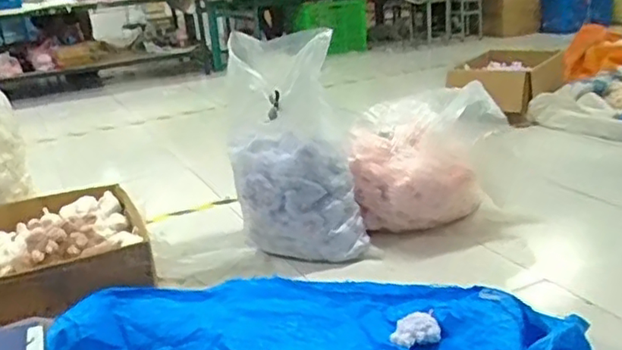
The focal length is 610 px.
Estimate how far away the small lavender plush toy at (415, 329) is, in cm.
154.7
